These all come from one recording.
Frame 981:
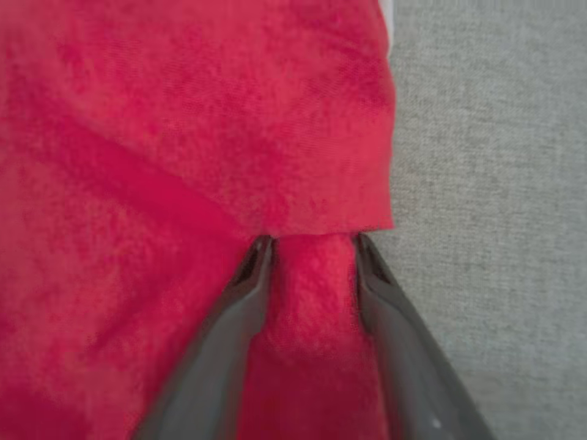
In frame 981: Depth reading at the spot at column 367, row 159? 0.100 metres
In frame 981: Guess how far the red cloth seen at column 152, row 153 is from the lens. 0.105 metres
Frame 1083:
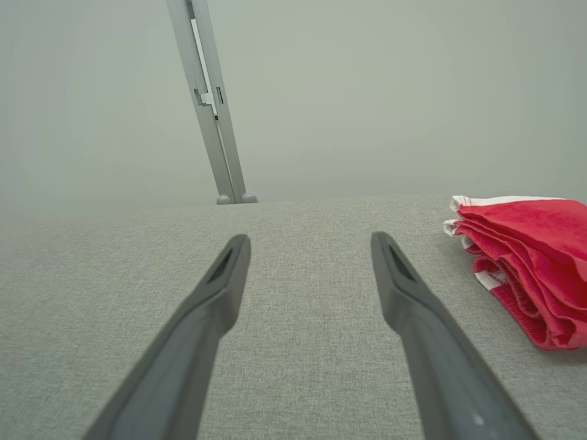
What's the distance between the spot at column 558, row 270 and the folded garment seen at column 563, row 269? 0.003 metres
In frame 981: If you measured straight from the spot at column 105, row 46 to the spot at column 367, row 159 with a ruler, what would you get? 0.101 metres
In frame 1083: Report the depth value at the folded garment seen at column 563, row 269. 0.194 metres
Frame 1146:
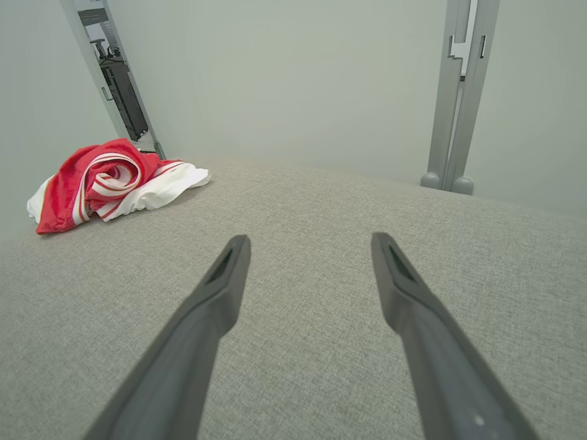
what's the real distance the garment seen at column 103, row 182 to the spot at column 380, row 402 0.356 metres
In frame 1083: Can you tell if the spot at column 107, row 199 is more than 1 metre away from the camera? nope
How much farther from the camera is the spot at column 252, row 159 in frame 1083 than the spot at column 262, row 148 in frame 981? 0.647 metres
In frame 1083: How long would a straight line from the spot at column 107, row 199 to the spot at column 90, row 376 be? 0.728 metres
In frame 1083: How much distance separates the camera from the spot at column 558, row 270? 0.197 metres
